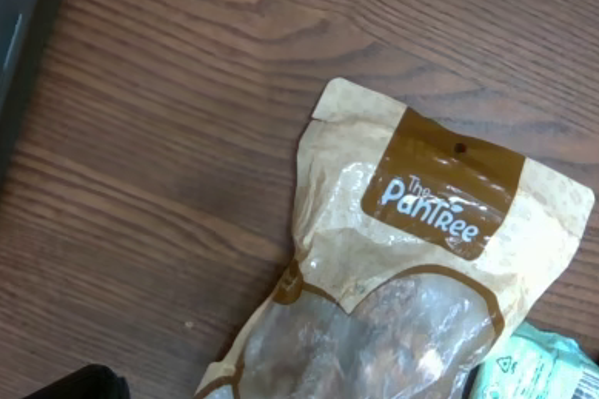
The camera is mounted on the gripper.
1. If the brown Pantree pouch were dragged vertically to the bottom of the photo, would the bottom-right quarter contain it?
Yes
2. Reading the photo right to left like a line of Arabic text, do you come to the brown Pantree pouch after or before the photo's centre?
Before
